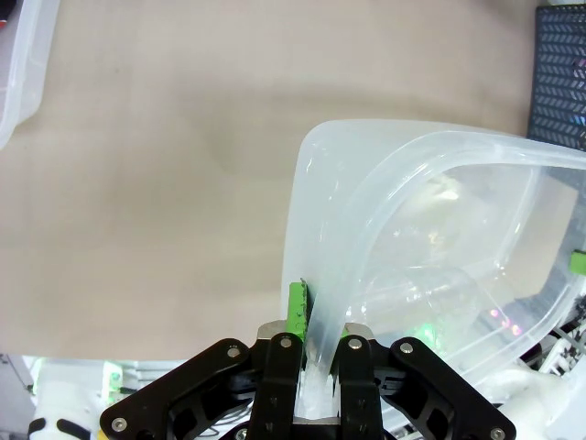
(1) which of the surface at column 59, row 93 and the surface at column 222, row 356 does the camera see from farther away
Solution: the surface at column 59, row 93
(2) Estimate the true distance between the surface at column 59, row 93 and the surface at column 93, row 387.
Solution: 17.8 inches
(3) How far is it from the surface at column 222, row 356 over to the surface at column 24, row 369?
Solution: 23.4 inches
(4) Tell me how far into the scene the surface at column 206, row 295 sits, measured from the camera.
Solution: 14.4 inches
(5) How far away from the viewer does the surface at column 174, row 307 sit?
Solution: 14.1 inches
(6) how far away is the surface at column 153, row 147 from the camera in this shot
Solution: 11.3 inches
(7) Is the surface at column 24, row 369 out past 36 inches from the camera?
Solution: no
